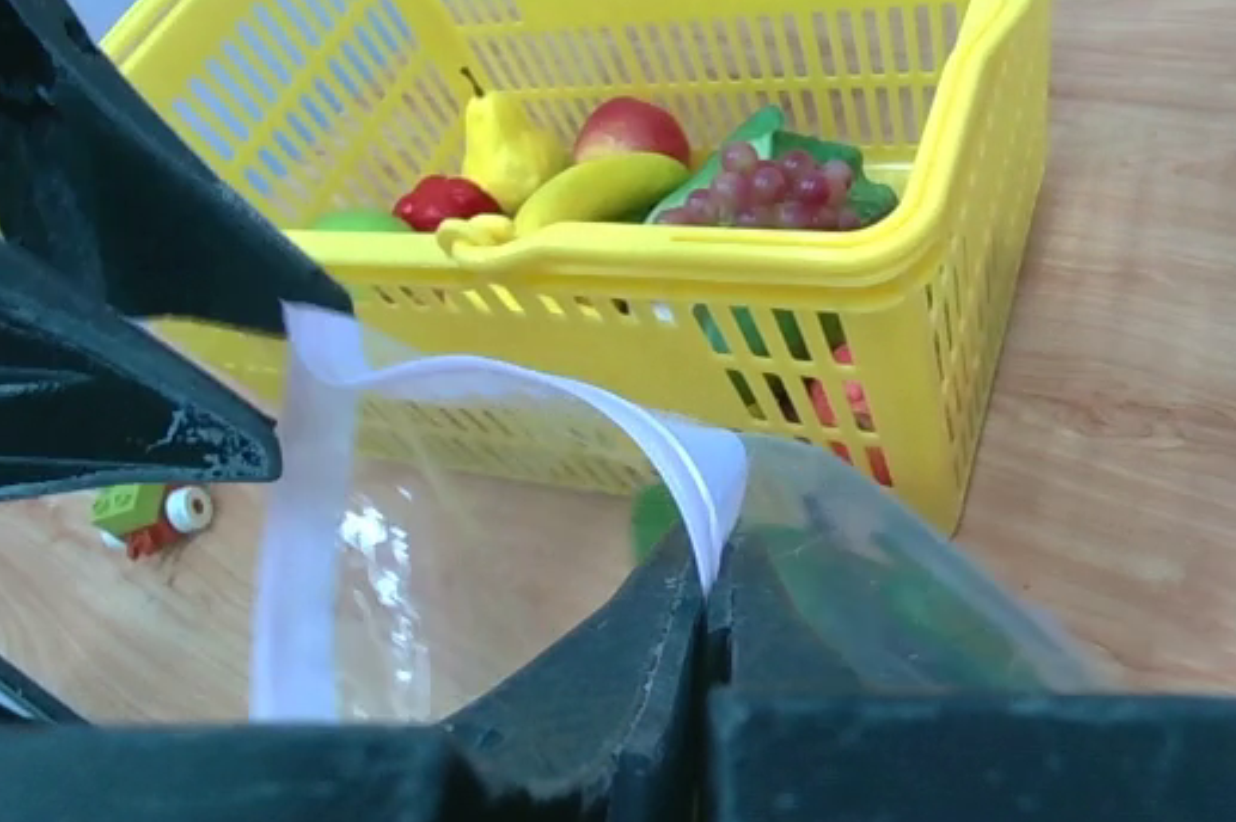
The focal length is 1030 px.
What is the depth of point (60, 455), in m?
0.192
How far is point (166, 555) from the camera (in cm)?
64.0
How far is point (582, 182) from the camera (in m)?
0.553
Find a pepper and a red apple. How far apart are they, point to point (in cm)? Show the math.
Pepper: at (445, 189), depth ≈ 61.9 cm
Red apple: at (627, 127), depth ≈ 62.0 cm
Gap across the image ≈ 11.6 cm
Depth gap = 62.0 - 61.9 = 0.1 cm
Straight-line distance = √(gap across the image² + depth gap²) = √(11.6² + 0.1²) = 11.6 cm
